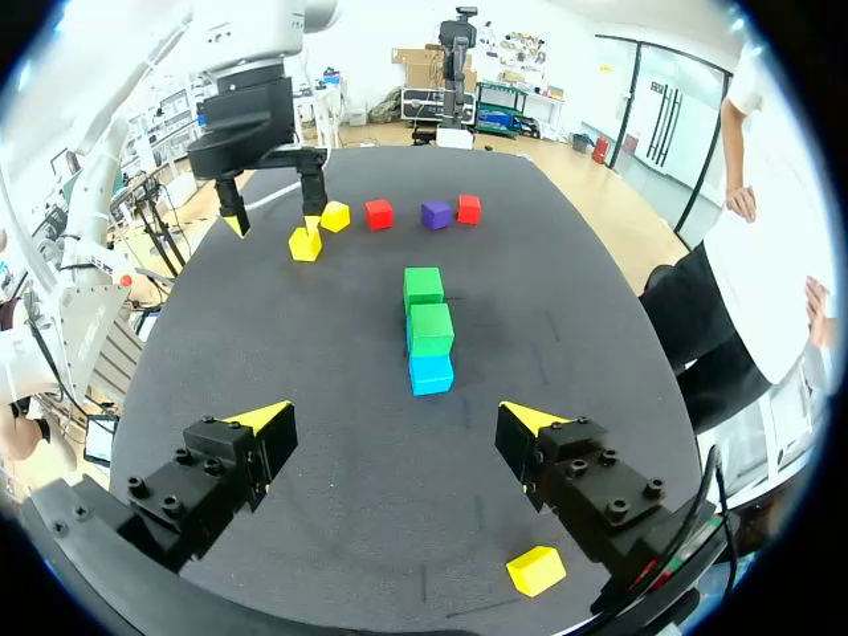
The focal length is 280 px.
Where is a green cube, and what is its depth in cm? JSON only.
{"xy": [431, 327], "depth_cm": 20.3}
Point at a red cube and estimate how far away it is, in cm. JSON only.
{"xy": [378, 211], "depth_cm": 35.7}
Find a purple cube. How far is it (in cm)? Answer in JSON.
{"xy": [437, 212], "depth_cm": 35.6}
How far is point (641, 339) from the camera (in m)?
0.261
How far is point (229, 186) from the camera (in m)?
0.239
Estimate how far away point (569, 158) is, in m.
2.846
